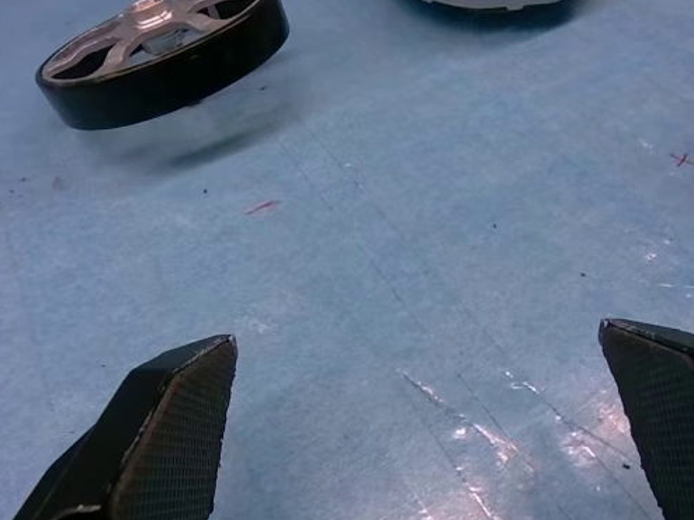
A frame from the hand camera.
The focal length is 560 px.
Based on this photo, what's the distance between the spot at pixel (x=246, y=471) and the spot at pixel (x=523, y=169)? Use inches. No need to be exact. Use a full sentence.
distance from the spot at pixel (x=246, y=471) to the spot at pixel (x=523, y=169) is roughly 5in
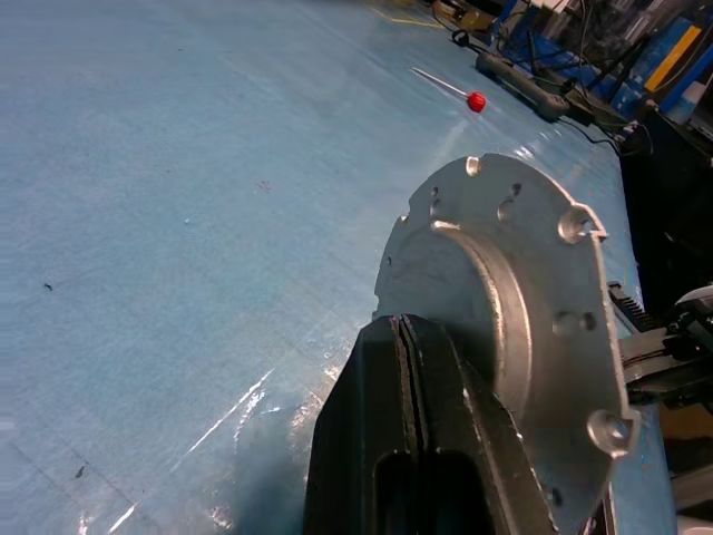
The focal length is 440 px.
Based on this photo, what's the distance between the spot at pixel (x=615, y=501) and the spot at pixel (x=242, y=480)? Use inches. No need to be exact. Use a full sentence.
distance from the spot at pixel (x=615, y=501) to the spot at pixel (x=242, y=480) is roughly 7in
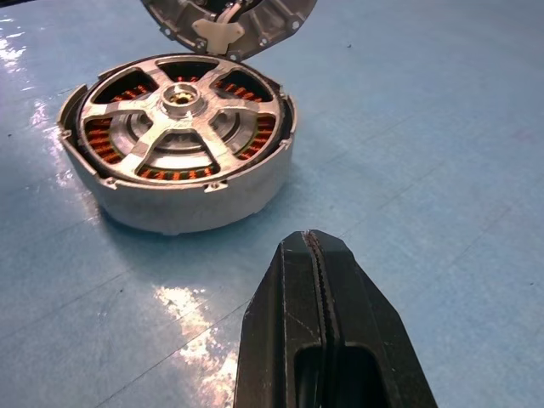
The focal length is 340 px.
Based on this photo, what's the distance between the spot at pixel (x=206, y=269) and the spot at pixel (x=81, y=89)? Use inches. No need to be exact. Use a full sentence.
distance from the spot at pixel (x=206, y=269) to the spot at pixel (x=81, y=89) is roughly 4in
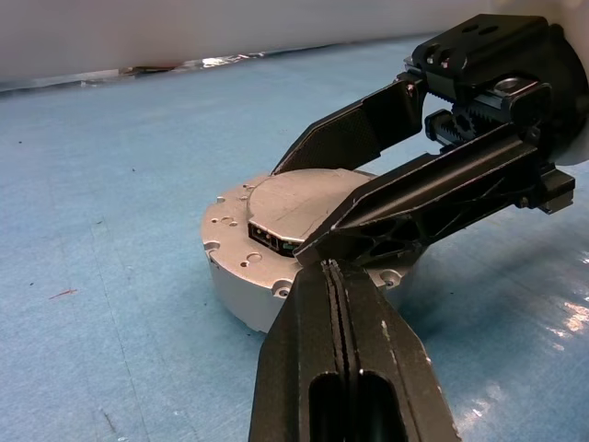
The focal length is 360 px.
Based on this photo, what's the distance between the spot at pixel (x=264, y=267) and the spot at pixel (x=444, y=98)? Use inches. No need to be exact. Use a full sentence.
distance from the spot at pixel (x=264, y=267) to the spot at pixel (x=444, y=98) is roughly 3in
